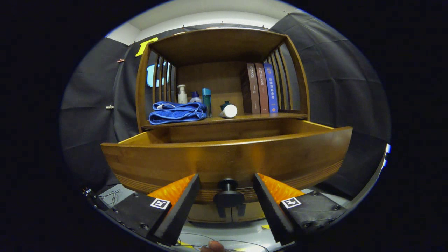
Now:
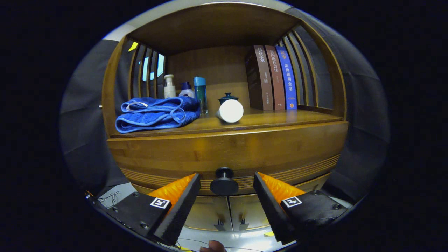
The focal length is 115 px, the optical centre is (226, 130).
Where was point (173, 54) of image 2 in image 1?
[182, 66]
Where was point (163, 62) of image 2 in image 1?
[174, 72]
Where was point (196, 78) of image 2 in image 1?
[204, 89]
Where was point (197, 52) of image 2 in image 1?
[202, 66]
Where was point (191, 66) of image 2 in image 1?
[197, 77]
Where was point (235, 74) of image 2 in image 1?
[232, 85]
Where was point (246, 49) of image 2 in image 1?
[241, 65]
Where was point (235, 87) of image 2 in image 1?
[232, 96]
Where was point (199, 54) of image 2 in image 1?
[204, 68]
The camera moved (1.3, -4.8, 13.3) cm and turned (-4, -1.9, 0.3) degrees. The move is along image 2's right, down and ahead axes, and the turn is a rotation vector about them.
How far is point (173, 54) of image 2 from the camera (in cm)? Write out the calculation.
Same point in image 1: (182, 66)
Lens distortion: too large to triangulate
Depth by eye: about 40.6 cm
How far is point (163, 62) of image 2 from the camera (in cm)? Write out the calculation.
Same point in image 1: (174, 72)
Lens distortion: too large to triangulate
Depth by eye: about 39.9 cm
